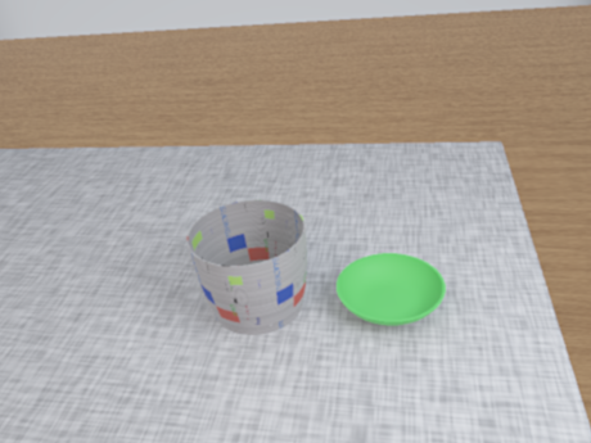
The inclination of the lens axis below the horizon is 32 degrees.
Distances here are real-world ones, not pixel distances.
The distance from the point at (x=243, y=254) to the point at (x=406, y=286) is 0.205 meters.
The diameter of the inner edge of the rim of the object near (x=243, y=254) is 0.127 meters.
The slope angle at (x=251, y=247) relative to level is 83 degrees.
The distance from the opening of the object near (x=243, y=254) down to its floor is 0.101 meters.
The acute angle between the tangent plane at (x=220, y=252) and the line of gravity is 6 degrees.
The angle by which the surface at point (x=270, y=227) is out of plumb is 4 degrees.
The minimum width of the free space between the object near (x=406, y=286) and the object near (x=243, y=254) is 0.035 meters.
